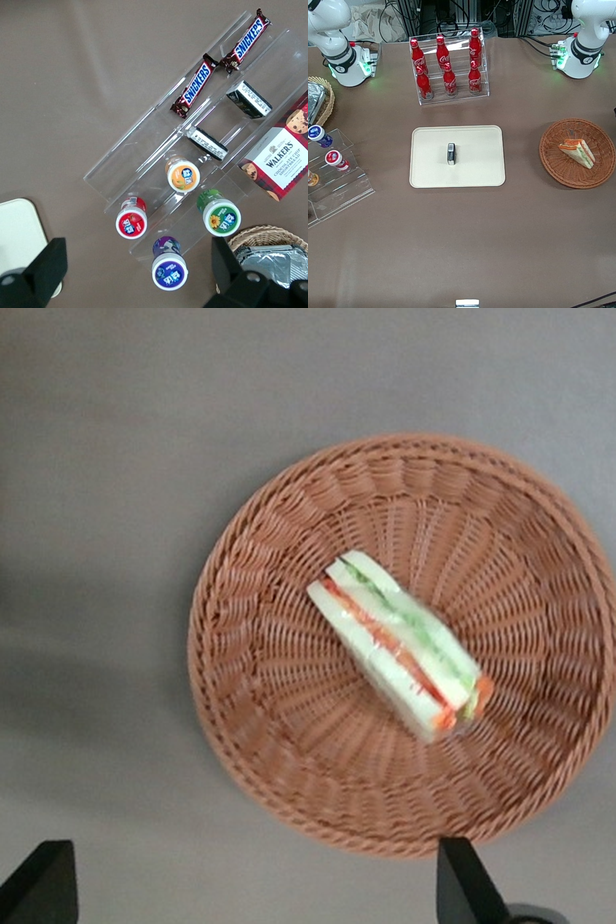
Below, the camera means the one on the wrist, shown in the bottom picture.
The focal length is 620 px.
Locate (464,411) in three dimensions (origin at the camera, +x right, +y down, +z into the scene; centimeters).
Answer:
(11.0, -14.3, 43.4)

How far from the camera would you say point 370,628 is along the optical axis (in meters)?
0.389

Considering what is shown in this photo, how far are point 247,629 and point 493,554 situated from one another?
0.185m

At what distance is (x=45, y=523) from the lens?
0.467m

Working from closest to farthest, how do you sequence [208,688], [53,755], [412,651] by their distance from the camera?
1. [412,651]
2. [208,688]
3. [53,755]

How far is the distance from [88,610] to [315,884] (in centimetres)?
28.9

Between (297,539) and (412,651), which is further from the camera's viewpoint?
(297,539)

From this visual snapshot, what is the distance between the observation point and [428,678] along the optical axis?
351mm

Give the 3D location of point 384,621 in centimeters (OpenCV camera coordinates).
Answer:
(4.8, 0.4, 38.7)

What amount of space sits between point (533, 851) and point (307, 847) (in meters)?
0.187

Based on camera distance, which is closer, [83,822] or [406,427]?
[406,427]

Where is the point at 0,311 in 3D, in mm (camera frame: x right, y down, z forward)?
(-211, -209, 442)

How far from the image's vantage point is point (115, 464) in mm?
456

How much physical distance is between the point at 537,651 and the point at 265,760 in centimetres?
21.5

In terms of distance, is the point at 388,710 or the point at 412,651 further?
the point at 388,710

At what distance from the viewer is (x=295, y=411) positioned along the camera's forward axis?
0.441 meters

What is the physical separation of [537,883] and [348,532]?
330mm

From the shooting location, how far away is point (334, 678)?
1.511ft

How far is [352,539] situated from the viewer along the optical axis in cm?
44.4

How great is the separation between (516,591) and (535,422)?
0.119 meters

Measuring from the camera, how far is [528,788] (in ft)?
1.420

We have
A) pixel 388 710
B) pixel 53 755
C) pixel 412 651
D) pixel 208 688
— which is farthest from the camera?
pixel 53 755

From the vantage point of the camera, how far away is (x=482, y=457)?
39.2 cm
